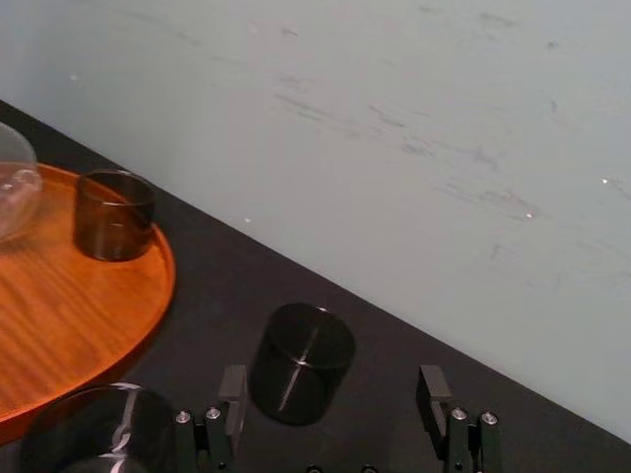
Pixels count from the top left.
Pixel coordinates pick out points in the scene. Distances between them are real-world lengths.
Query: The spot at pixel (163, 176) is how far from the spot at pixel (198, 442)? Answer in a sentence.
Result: The actual distance between the spot at pixel (198, 442) and the spot at pixel (163, 176) is close to 0.466 m.
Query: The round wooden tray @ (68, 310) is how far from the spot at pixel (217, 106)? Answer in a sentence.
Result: The actual distance between the spot at pixel (217, 106) and the round wooden tray @ (68, 310) is close to 0.285 m.
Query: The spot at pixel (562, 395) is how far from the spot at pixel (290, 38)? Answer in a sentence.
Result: The actual distance between the spot at pixel (290, 38) and the spot at pixel (562, 395) is close to 0.474 m.
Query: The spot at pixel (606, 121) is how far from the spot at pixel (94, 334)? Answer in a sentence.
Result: The actual distance between the spot at pixel (94, 334) and the spot at pixel (606, 121) is close to 0.446 m.
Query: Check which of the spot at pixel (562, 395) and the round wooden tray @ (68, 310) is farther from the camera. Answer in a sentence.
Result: Measured from the camera, the farther of the spot at pixel (562, 395) and the round wooden tray @ (68, 310) is the spot at pixel (562, 395).
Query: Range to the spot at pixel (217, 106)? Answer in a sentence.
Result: The camera is separated from the spot at pixel (217, 106) by 0.499 m.
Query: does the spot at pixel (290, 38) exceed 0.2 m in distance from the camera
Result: yes
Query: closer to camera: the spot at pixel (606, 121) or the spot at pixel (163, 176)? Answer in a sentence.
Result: Looking at the spot at pixel (606, 121) and the spot at pixel (163, 176), what sits nearer the lens is the spot at pixel (606, 121).
